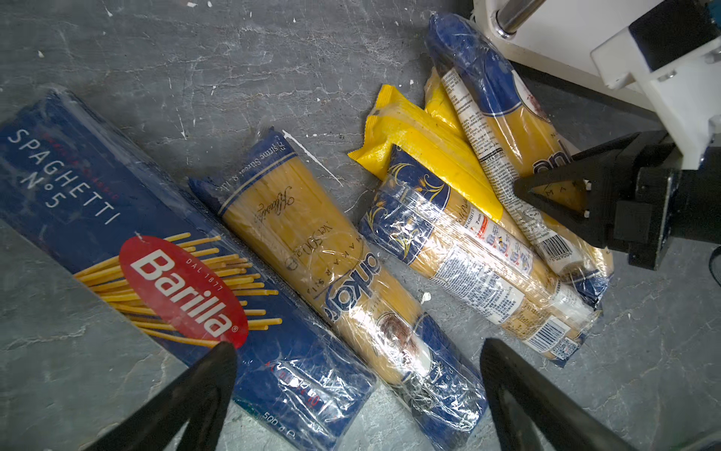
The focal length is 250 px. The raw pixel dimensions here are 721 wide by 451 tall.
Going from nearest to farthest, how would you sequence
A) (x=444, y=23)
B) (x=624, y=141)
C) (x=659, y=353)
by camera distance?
(x=624, y=141)
(x=444, y=23)
(x=659, y=353)

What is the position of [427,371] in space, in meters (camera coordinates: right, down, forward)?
(0.052, 0.112, 0.193)

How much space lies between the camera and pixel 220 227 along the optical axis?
6.58 inches

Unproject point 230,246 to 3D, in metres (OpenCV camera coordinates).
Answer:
(-0.083, 0.020, 0.162)

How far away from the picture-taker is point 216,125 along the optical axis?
206mm

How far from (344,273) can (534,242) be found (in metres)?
0.20

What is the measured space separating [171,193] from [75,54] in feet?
0.44

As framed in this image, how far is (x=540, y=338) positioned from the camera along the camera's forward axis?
0.828 ft

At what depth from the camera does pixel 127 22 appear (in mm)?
198

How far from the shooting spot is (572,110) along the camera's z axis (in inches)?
14.76

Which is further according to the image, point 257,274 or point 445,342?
point 445,342

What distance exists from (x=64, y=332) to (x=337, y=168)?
21.1 centimetres

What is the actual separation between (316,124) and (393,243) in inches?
4.92

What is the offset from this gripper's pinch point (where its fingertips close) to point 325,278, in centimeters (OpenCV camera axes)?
(-2.5, -0.7, 8.9)

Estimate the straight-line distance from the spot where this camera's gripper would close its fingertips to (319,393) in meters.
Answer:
0.09

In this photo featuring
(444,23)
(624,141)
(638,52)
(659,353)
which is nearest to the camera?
(638,52)

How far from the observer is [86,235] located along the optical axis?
136 mm

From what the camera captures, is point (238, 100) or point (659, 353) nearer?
point (238, 100)

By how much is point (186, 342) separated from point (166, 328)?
1.3 cm

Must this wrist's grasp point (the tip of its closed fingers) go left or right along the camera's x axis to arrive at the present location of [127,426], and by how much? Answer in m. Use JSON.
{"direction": "left", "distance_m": 0.053}

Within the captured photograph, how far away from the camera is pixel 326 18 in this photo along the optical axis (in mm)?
260

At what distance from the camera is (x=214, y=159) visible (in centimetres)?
20.1

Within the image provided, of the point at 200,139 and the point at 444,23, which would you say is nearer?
the point at 200,139

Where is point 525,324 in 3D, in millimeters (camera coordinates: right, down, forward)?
(162, 102, 247)

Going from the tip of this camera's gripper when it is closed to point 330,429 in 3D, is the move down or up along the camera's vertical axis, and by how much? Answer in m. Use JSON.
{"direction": "down", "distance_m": 0.074}

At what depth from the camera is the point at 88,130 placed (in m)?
0.15

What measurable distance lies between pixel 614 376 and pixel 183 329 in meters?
0.46
